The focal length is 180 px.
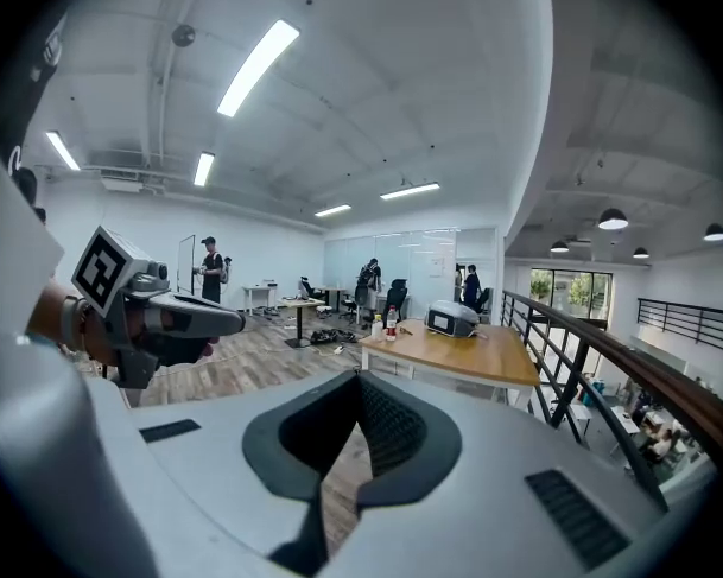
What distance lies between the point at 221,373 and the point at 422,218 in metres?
4.92

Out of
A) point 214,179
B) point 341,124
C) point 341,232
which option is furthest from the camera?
point 341,232

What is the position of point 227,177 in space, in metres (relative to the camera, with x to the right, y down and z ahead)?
(-3.395, -2.792, 3.406)

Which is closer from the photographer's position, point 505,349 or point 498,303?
point 505,349

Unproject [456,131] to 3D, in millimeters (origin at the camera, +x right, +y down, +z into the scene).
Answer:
(1647, -2707, 2228)

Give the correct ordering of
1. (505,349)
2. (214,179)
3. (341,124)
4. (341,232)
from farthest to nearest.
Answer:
1. (341,232)
2. (214,179)
3. (341,124)
4. (505,349)

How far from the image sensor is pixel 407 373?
6.869 feet

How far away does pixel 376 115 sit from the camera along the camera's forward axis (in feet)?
7.14

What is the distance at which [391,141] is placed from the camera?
2.78 metres

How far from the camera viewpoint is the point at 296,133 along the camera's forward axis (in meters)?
2.55

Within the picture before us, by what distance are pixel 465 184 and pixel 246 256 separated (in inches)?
234.36

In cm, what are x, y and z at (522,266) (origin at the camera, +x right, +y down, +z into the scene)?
(546.0, -71.7, 480.7)

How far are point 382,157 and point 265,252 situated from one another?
4.04 m

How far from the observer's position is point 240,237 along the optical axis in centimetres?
424.7

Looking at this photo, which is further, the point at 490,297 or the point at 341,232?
the point at 341,232

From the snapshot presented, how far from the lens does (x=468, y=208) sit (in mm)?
3503

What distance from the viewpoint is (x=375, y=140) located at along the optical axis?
2783 millimetres

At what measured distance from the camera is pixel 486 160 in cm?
272.2

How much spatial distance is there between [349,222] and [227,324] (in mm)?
5868

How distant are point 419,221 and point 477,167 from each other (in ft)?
6.09

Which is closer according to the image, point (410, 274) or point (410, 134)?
point (410, 134)

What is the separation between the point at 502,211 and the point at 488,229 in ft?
1.76

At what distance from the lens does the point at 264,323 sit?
12.445 feet
